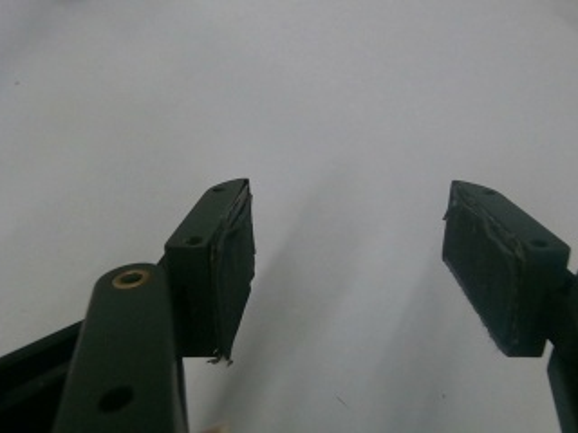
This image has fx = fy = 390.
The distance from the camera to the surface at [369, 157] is 16 centimetres.
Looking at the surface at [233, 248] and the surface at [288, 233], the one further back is the surface at [288, 233].
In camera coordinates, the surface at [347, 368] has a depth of 13 centimetres.
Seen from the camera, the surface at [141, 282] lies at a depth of 7 centimetres.
